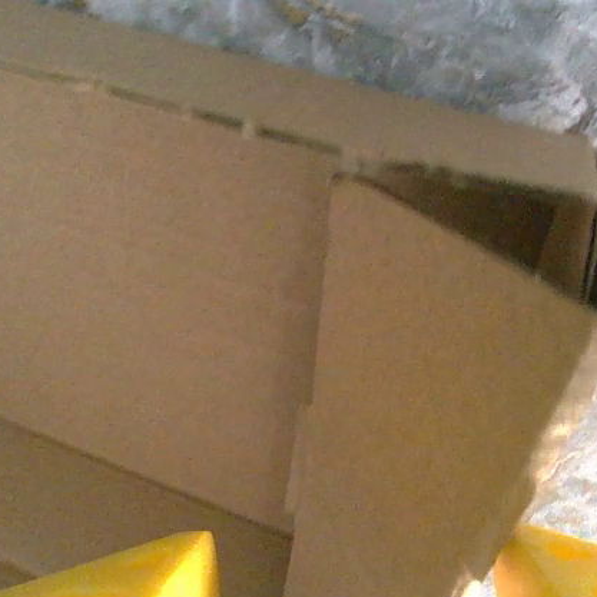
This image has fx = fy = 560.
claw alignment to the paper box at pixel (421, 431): Right by 0.9 centimetres; up by 2.5 centimetres
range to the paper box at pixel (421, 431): 8.2 centimetres
